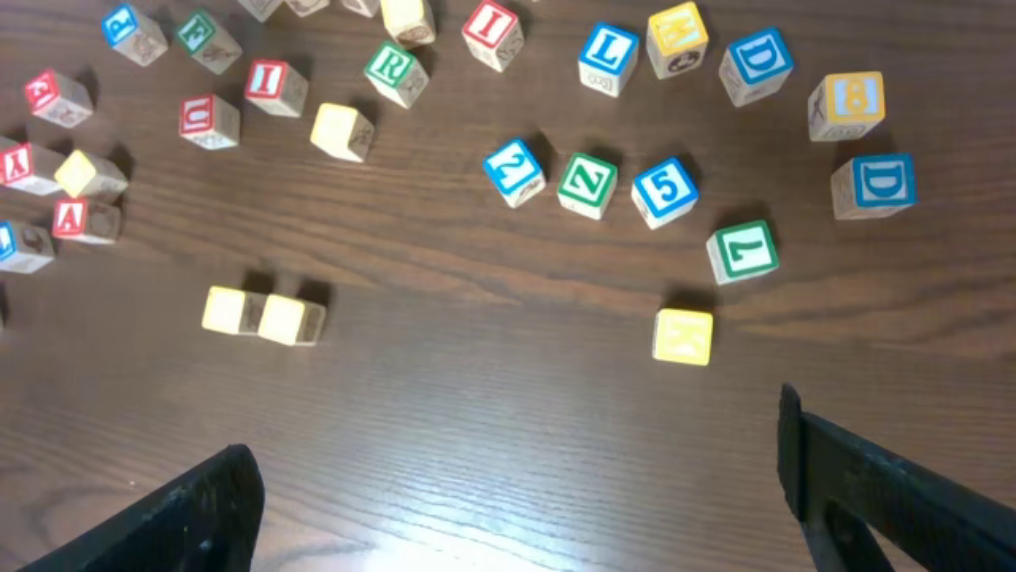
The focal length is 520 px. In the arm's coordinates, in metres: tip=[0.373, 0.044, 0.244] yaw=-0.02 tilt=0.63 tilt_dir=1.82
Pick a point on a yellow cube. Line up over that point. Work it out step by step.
Yellow cube: at (683, 340)
Where the gripper would land: (575, 402)
Gap right in the image: about 0.066 m
Gap up in the image: about 0.038 m
Image right, in the arm's axes = (cos(yaw), sin(yaw)) = (cos(-0.02), sin(-0.02)) = (1.000, -0.020)
Image up, in the arm's axes = (-sin(yaw), cos(yaw)) = (0.020, 1.000)
Move = gap right * image right + gap up * image up = 0.066 * (1.000, -0.020) + 0.038 * (0.020, 1.000) = (0.067, 0.037) m
New position = tip + move = (0.373, 0.044) + (0.067, 0.037) = (0.440, 0.081) m
Length of the move = sqrt(0.067^2 + 0.037^2) = 0.077 m
Lined up already (within 0.02 m)? 0.077 >= 0.02, so no
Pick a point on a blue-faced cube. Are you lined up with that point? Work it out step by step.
Blue-faced cube: at (608, 57)
Where the gripper would land: (575, 402)
Gap right in the image: about 0.027 m
Gap up in the image: about 0.222 m
Image right, in the arm's axes = (cos(yaw), sin(yaw)) = (cos(-0.02), sin(-0.02)) = (1.000, -0.020)
Image up, in the arm's axes = (-sin(yaw), cos(yaw)) = (0.020, 1.000)
Move = gap right * image right + gap up * image up = 0.027 * (1.000, -0.020) + 0.222 * (0.020, 1.000) = (0.031, 0.221) m
New position = tip + move = (0.373, 0.044) + (0.031, 0.221) = (0.404, 0.265) m
Length of the move = sqrt(0.031^2 + 0.221^2) = 0.223 m
Lined up (within 0.02 m)? 0.223 >= 0.02, so no
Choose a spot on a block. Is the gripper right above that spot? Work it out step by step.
Block: at (848, 97)
Where the gripper would land: (575, 402)
Gap right in the image: about 0.166 m
Gap up in the image: about 0.181 m
Image right, in the arm's axes = (cos(yaw), sin(yaw)) = (cos(-0.02), sin(-0.02)) = (1.000, -0.020)
Image up, in the arm's axes = (-sin(yaw), cos(yaw)) = (0.020, 1.000)
Move = gap right * image right + gap up * image up = 0.166 * (1.000, -0.020) + 0.181 * (0.020, 1.000) = (0.170, 0.178) m
New position = tip + move = (0.373, 0.044) + (0.170, 0.178) = (0.543, 0.222) m
Length of the move = sqrt(0.170^2 + 0.178^2) = 0.246 m
Lined up (within 0.02 m)? 0.246 >= 0.02, so no
